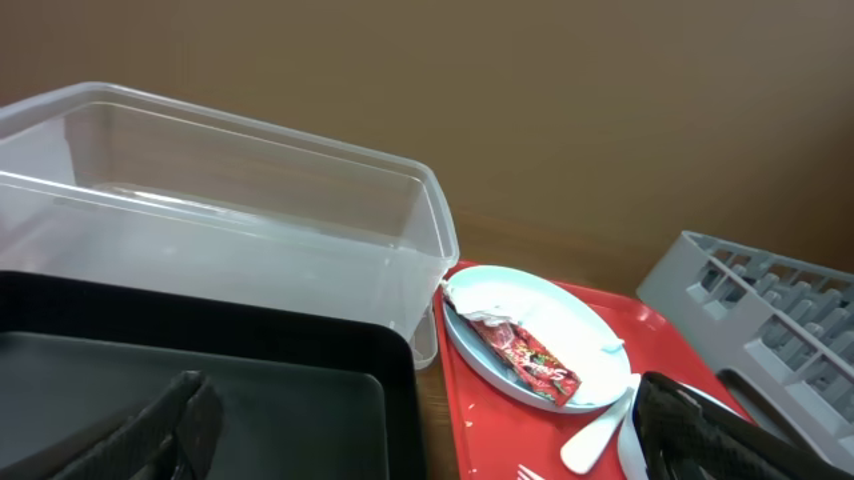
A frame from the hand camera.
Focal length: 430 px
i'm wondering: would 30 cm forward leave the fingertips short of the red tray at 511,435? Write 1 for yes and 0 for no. 0
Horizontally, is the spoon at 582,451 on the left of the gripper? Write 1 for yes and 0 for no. 0
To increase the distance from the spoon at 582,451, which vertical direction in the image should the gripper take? up
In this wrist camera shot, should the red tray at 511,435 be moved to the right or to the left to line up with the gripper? left
